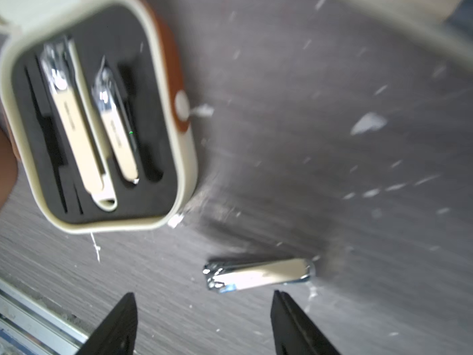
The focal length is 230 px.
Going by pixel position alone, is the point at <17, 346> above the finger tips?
No.
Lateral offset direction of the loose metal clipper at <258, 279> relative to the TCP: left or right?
Right, I think.
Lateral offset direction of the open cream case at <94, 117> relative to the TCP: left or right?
Left, I think.
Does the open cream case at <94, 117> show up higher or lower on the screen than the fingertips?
In the shot, the open cream case at <94, 117> appears higher than the fingertips.
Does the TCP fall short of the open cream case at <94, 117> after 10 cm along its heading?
No
